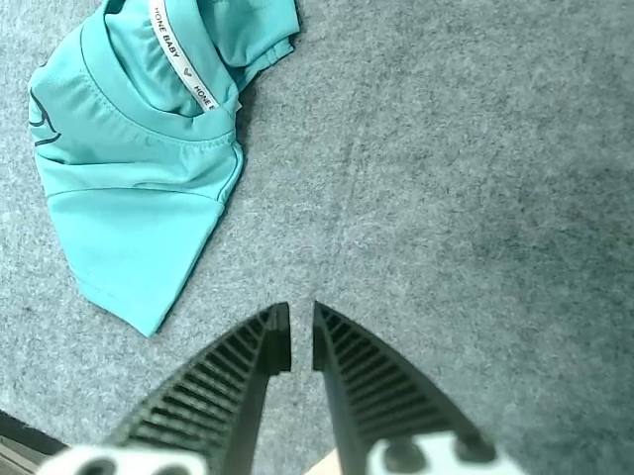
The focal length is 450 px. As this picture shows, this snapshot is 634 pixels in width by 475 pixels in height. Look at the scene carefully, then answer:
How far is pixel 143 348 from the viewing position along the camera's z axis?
0.305 metres

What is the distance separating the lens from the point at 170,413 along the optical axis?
8.9 centimetres

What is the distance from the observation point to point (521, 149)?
24.5cm

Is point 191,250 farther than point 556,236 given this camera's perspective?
Yes

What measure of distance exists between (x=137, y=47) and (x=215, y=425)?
24.6 centimetres

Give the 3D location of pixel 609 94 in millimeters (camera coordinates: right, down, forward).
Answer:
(154, -76, 234)

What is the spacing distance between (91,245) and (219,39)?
166 mm

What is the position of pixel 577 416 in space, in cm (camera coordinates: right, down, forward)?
(12.7, 8.6, 21.8)

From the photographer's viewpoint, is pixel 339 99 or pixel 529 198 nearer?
pixel 529 198

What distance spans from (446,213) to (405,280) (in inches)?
1.75

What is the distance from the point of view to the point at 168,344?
0.299 meters

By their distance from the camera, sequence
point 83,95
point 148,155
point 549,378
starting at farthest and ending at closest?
point 148,155, point 83,95, point 549,378

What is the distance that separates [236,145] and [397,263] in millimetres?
129

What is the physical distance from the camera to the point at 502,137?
0.249m

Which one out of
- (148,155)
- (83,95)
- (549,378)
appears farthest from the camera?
(148,155)

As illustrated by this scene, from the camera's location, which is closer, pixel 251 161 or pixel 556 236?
pixel 556 236

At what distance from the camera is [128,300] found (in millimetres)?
306

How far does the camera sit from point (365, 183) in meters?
0.270

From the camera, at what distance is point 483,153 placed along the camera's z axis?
251 millimetres

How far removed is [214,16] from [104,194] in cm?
14.1

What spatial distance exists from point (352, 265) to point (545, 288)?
0.103 metres

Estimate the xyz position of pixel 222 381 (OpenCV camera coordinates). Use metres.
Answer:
(-0.020, 0.031, 0.098)

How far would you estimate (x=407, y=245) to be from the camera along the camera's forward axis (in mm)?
257
